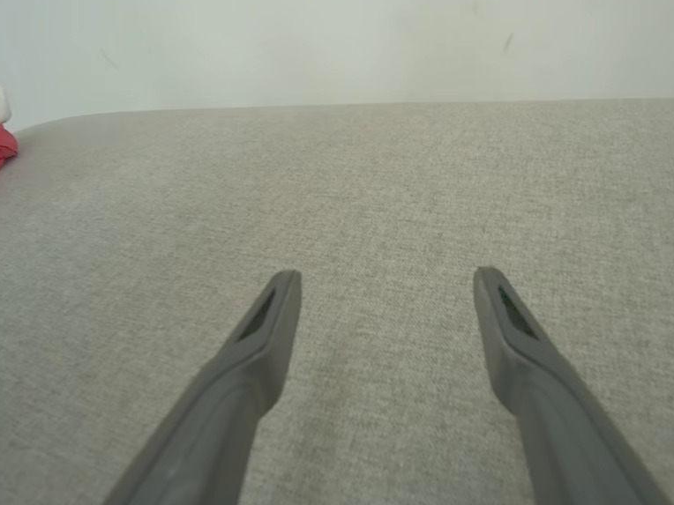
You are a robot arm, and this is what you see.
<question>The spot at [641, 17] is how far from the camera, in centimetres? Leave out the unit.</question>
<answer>37.1</answer>
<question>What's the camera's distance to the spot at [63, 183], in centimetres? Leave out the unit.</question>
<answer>30.3</answer>
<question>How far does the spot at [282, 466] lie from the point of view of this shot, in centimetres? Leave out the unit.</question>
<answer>11.1</answer>
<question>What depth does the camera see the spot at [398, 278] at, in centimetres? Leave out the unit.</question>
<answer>15.3</answer>
